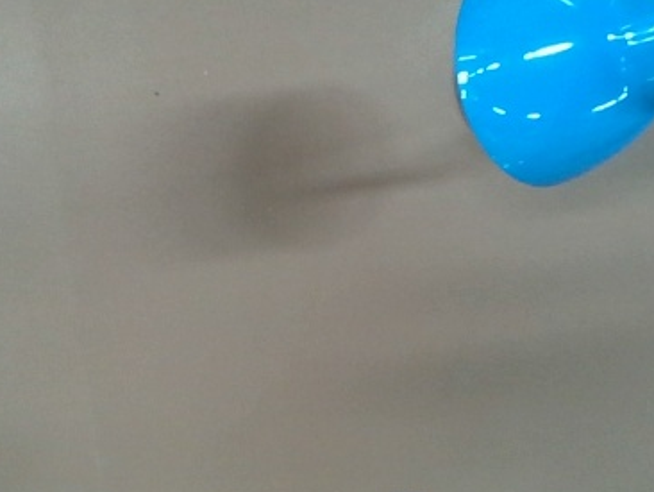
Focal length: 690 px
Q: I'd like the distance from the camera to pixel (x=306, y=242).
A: approx. 57.4cm
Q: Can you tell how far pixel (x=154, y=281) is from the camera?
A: approx. 55.8cm
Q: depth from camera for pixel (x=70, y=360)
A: approx. 55.5cm
